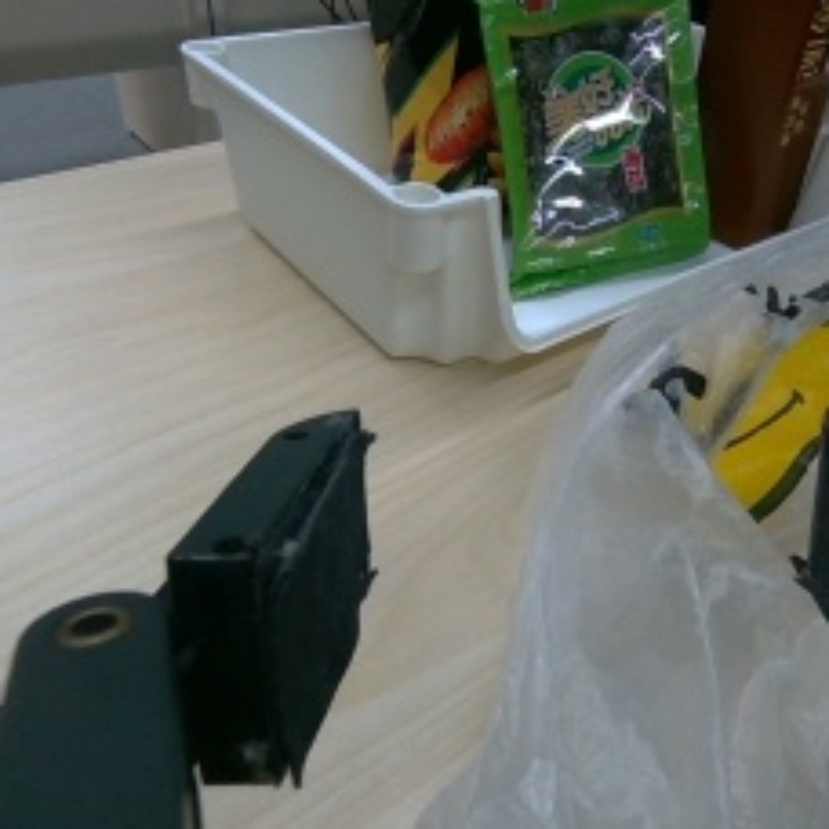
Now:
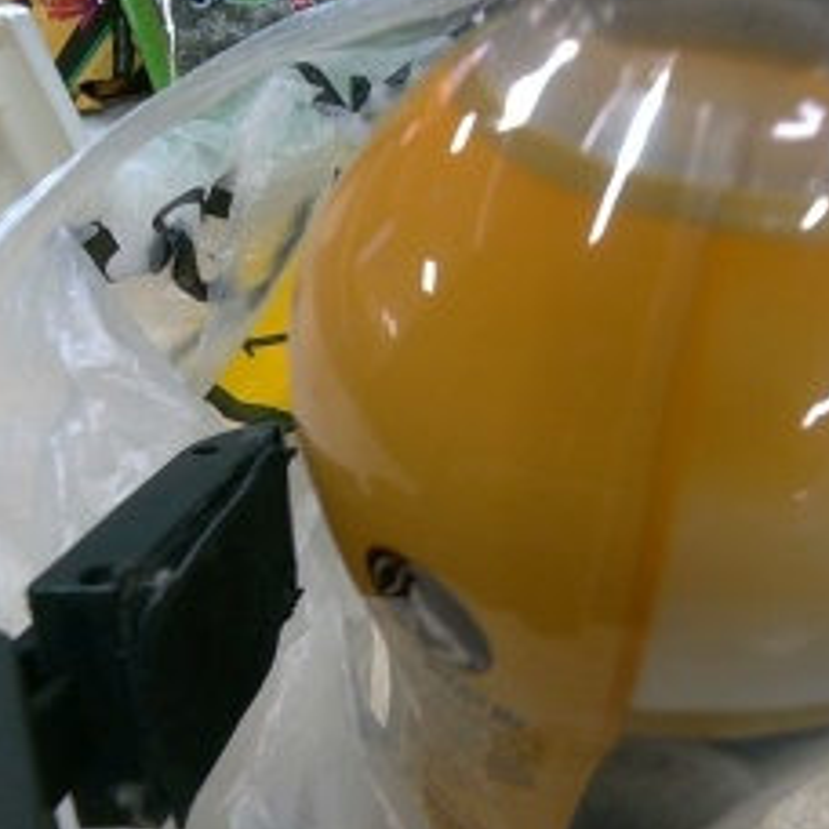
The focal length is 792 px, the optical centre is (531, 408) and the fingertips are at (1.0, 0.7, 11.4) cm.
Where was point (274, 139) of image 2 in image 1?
[732, 338]
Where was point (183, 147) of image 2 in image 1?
[673, 341]
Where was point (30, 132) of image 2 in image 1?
[465, 278]
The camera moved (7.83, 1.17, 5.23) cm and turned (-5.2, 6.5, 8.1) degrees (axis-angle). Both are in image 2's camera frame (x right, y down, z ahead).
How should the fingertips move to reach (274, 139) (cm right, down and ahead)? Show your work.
Same point in image 1: (732, 338)
Lens distortion: small
With the camera's turn undone = (732, 338) rotated by (5.2, -6.5, -8.1) degrees = (624, 246)
Shift in x = 624 - 274 = 350 px
Pixels from centre = 624 - 531 = 93 px
Depth = (focal length × move right - pixels from centre × move ahead) / shift = (792 × 7.83 - 93 × 5.23) / 350 = (6201.36 - 486.39) / 350 = 5714.97 / 350 = 16.3 cm
Right of the camera = (x - centre x) × depth / focal length = (274 - 531) × 16.3 / 792 = -5.3 cm
Down from the camera = (y - centre y) × depth / focal length = (139 - 408) × 16.3 / 792 = -5.5 cm
From the fingertips = (right, down, depth) - fingertips = (-5.3, -5.5, 16.3) - (1.0, 0.7, 11.4) = (-6.3, -6.2, 4.9) cm
Would closing now pinch that exact spot? no
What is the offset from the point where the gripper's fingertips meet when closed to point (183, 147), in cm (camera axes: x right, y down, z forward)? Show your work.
Same point in image 1: (673, 341)
Lens distortion: small
With the camera's turn undone = (673, 341) rotated by (5.2, -6.5, -8.1) degrees = (567, 256)
Shift in x = 567 - 183 = 384 px
Pixels from centre = 567 - 531 = 36 px
Depth = (focal length × move right - pixels from centre × move ahead) / shift = (792 × 7.83 - 36 × 5.23) / 384 = (6201.36 - 188.28) / 384 = 6013.08 / 384 = 15.7 cm
Right of the camera = (x - centre x) × depth / focal length = (183 - 531) × 15.7 / 792 = -6.9 cm
Down from the camera = (y - centre y) × depth / focal length = (147 - 408) × 15.7 / 792 = -5.2 cm
From the fingertips = (right, down, depth) - fingertips = (-6.9, -5.2, 15.7) - (1.0, 0.7, 11.4) = (-7.9, -5.9, 4.3) cm
Would closing now pinch that exact spot? no
